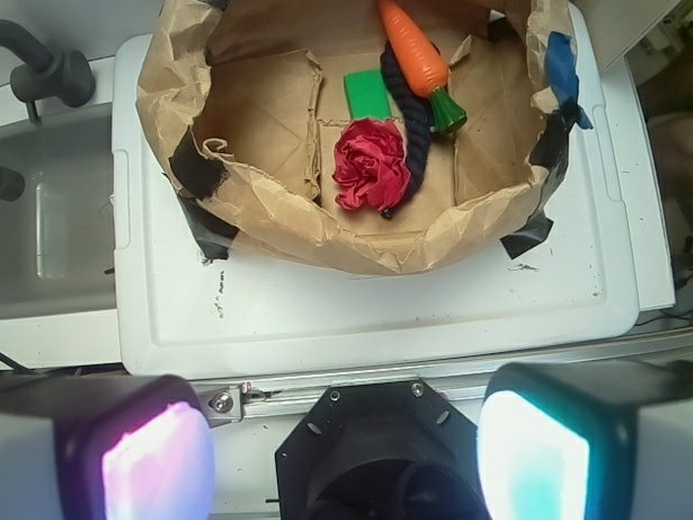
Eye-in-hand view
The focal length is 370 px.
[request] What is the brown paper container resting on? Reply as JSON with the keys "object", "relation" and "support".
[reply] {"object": "brown paper container", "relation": "on", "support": "white plastic surface"}
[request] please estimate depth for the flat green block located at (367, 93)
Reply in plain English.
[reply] About 285 mm from the camera.
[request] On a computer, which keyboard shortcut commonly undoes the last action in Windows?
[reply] Ctrl+Z
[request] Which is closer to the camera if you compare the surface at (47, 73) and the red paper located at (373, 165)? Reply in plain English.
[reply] The nearer one is the red paper located at (373, 165).
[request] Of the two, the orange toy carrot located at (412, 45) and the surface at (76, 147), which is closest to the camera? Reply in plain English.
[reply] The orange toy carrot located at (412, 45) is the nearer one.
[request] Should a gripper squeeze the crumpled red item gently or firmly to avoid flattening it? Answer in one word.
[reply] Gently
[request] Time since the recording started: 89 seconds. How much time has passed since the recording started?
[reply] 89 seconds
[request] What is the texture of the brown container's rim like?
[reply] Wrinkled and creased, like paper
